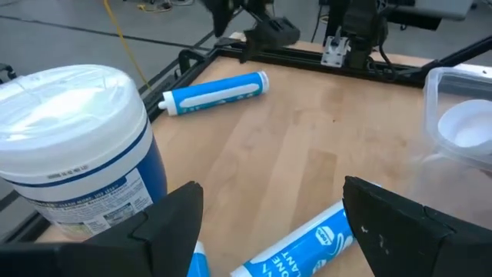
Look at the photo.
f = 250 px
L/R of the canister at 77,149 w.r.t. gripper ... Left
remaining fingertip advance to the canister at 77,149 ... 4.3 centimeters
